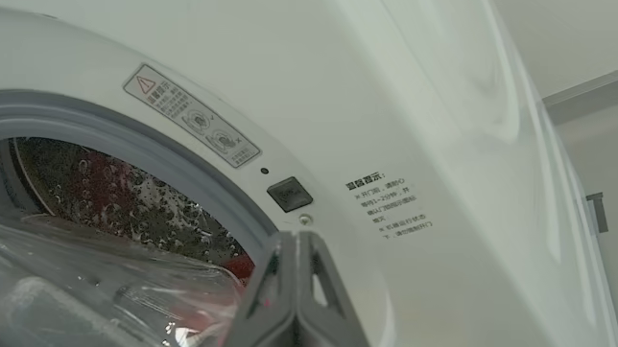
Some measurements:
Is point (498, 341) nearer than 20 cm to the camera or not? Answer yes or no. No
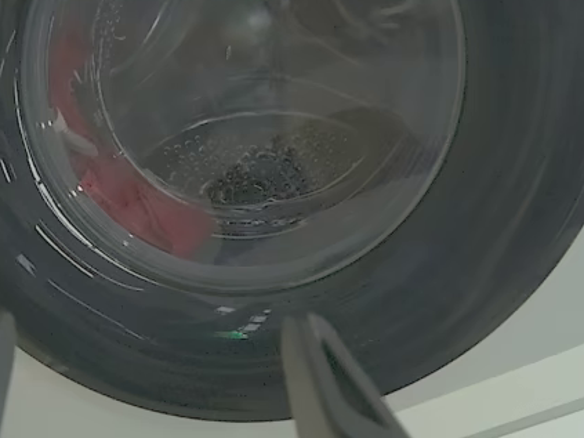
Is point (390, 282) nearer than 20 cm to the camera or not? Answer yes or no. No
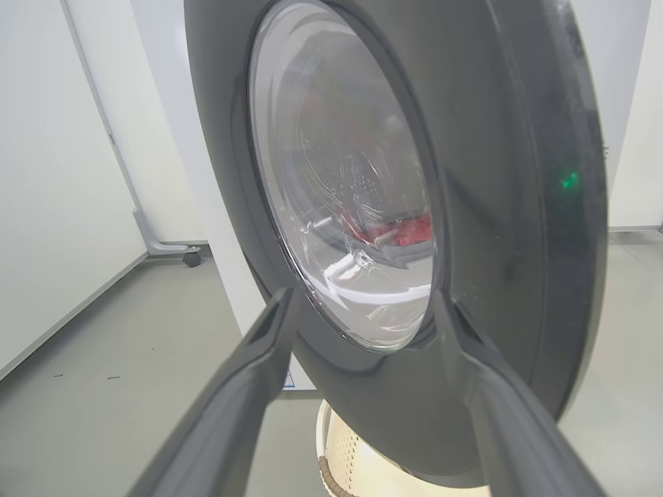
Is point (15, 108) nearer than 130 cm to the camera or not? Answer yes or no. Yes
